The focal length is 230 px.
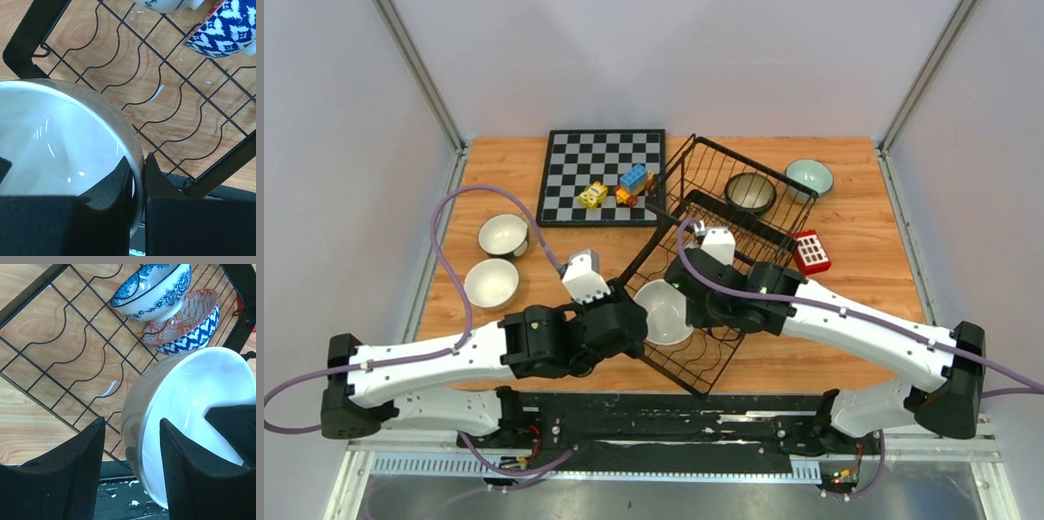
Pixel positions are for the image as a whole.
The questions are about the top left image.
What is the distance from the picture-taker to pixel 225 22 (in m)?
0.168

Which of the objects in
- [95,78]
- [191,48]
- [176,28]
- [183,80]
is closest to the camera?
[191,48]

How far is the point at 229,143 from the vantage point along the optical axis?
296 mm

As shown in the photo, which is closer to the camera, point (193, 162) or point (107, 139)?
point (107, 139)

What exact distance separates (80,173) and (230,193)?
23.8 cm

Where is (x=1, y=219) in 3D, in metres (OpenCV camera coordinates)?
(-0.017, 0.013, 0.034)

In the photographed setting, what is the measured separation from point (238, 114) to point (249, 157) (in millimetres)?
71

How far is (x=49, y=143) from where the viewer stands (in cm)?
17.5

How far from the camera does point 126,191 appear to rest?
0.274ft

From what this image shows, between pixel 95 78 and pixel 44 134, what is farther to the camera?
pixel 95 78

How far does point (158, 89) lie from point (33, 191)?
20.0 centimetres

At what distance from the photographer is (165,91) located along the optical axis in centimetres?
30.5

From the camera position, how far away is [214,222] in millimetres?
30

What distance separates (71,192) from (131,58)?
0.196m

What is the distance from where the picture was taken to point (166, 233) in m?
0.030

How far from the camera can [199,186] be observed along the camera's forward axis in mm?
286

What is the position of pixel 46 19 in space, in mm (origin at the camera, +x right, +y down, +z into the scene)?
(-99, -132, 288)
